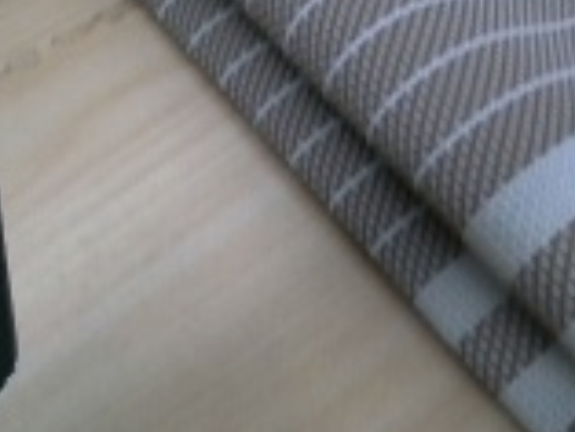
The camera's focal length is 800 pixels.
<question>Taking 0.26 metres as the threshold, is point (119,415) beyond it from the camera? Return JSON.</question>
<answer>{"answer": false}</answer>
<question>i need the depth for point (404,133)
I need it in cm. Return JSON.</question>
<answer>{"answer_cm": 14.1}</answer>
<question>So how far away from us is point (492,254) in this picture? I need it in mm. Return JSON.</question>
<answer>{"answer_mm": 133}</answer>
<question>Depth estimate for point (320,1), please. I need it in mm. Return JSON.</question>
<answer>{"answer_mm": 153}</answer>
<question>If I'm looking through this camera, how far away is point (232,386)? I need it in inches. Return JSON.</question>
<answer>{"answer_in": 6.0}</answer>
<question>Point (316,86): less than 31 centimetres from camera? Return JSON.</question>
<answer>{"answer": true}</answer>
